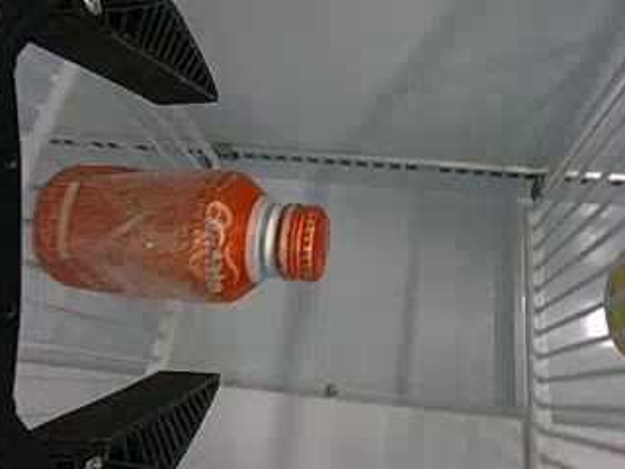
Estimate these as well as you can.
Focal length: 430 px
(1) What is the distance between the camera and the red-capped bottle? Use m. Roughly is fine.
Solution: About 0.18 metres.
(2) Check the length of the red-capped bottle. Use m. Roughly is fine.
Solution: Looks like 0.13 metres.
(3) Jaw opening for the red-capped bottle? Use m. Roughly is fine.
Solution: Around 0.06 metres, I'd say.
